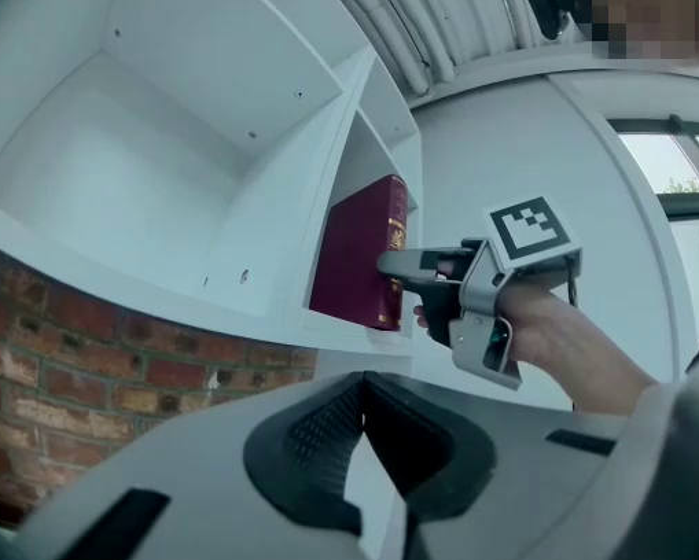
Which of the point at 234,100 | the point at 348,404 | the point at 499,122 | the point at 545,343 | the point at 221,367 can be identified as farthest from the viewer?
the point at 499,122

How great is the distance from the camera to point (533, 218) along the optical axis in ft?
0.418

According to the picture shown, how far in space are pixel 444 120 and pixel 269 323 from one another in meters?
1.443

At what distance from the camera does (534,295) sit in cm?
13.3

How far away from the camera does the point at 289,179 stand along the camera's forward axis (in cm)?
21.3

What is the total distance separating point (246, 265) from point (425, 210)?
33.88 inches

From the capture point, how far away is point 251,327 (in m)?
0.131

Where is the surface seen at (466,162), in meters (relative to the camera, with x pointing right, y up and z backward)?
(0.552, 0.563, -0.816)

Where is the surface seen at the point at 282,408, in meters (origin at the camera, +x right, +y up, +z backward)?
(-0.026, -0.049, -0.071)

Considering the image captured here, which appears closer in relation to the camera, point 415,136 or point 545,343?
point 545,343

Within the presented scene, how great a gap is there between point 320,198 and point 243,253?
10.2 cm

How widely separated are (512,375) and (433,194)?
90.9 cm

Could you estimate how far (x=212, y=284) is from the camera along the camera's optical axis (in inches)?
9.55

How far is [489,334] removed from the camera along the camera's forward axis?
0.141 m

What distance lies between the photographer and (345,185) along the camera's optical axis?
41.5cm

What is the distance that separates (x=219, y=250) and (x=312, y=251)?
0.183m

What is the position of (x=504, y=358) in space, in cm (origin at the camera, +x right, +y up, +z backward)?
(12.4, -6.5, -13.6)

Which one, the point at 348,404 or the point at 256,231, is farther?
the point at 256,231

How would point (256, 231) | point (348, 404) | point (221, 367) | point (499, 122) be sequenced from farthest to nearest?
point (499, 122), point (221, 367), point (256, 231), point (348, 404)

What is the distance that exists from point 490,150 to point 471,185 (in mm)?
252

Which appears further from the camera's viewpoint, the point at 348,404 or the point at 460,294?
the point at 460,294

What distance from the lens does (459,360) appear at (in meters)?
0.151

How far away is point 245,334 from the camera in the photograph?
0.414ft
